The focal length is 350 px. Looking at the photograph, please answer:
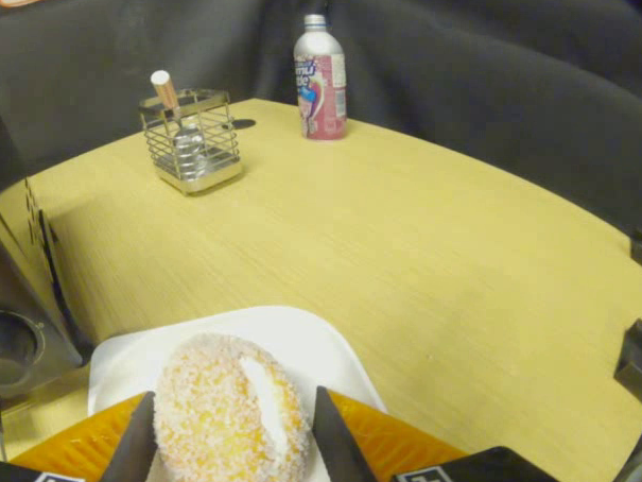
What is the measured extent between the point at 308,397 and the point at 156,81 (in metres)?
0.261

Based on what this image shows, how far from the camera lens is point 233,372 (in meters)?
0.120

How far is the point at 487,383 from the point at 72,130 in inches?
25.19

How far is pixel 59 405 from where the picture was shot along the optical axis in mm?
129

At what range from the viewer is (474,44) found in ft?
1.881

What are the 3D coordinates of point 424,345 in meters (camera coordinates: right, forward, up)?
(0.063, 0.186, -0.066)

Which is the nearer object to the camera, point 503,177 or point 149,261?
point 149,261

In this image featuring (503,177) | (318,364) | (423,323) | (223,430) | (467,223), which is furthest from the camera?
(503,177)

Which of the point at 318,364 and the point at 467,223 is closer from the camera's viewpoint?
the point at 318,364

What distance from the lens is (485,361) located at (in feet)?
0.576

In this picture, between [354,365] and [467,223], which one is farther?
[467,223]

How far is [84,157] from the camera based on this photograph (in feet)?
1.512

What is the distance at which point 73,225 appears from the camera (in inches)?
11.34

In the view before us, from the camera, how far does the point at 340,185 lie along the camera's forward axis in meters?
0.348

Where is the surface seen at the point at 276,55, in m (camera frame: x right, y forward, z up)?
(-0.068, 0.643, 0.455)

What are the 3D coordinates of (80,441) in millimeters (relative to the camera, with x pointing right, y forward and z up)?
(-75, 75, -76)

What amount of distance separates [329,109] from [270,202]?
19.6 centimetres

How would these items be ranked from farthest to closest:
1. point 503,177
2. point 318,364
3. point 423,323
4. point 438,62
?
point 438,62 > point 503,177 > point 423,323 > point 318,364

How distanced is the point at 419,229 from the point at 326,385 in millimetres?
176

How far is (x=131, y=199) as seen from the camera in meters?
0.327

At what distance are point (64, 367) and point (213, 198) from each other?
23.1 centimetres

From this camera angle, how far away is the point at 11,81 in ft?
1.019

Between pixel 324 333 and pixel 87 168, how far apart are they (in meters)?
0.455
